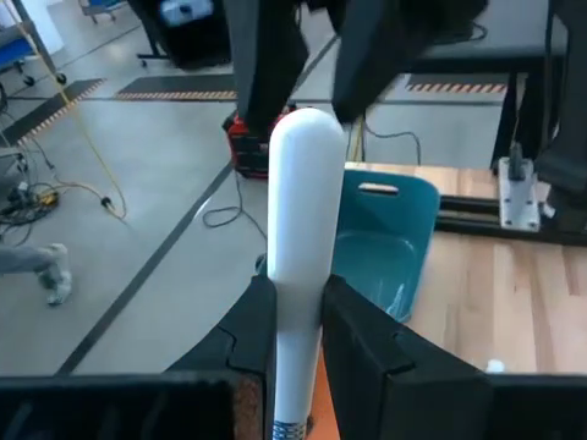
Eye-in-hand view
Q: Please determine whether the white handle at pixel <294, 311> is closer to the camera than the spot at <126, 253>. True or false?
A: true
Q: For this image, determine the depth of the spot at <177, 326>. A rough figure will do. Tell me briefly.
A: 5 ft or so.
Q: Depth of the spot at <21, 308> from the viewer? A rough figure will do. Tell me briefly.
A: Depth: 6 ft.
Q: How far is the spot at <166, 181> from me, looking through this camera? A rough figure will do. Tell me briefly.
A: Maybe 8 ft.
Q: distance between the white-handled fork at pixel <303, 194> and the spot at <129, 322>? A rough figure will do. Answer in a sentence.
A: I'd say 6 ft.
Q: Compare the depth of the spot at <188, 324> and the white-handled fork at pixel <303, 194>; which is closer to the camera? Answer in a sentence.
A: It looks like the white-handled fork at pixel <303, 194> is nearer.
